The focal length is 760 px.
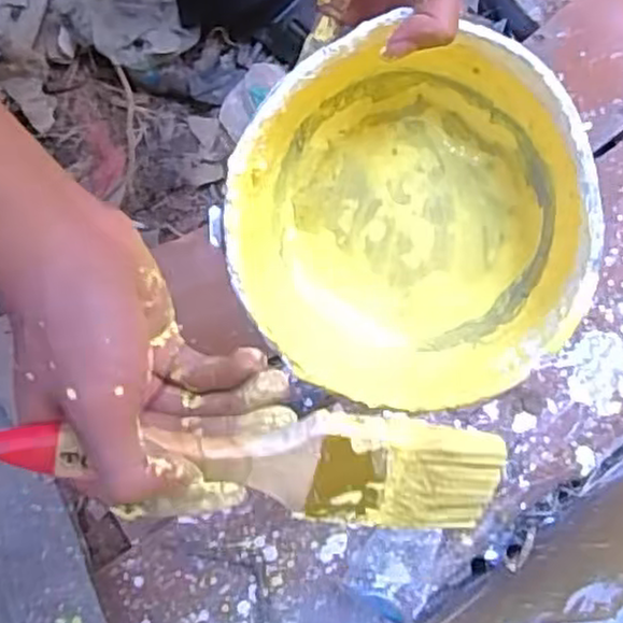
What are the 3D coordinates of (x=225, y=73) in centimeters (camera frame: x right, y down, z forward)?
(-9.9, -27.3, 84.3)

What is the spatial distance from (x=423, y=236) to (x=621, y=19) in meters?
0.527

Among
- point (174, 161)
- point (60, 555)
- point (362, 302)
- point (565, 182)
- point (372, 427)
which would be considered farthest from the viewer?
point (174, 161)

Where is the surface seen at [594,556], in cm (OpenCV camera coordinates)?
(20.1, 17.2, 55.6)

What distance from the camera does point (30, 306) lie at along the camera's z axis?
0.830ft

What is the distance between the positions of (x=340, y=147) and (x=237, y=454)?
0.226 meters

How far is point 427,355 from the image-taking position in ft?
1.486

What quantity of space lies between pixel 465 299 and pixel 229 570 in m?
0.373

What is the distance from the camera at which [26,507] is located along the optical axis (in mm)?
664

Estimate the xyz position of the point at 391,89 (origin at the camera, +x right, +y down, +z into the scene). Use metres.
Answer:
(0.047, -0.131, 0.435)

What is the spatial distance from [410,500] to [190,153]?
22.74 inches

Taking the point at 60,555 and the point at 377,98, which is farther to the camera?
the point at 60,555

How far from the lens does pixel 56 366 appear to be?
253 mm

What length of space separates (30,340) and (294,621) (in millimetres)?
515

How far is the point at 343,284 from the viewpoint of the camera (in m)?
0.456

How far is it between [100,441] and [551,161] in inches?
11.26

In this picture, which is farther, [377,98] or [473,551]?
[473,551]

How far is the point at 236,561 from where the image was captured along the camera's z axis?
2.273 feet

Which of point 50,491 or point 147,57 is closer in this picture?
point 50,491

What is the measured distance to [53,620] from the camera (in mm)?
633

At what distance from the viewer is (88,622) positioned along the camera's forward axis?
2.066 feet

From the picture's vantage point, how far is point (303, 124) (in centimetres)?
44.1

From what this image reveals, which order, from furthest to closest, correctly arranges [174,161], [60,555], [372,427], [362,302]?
[174,161]
[60,555]
[362,302]
[372,427]
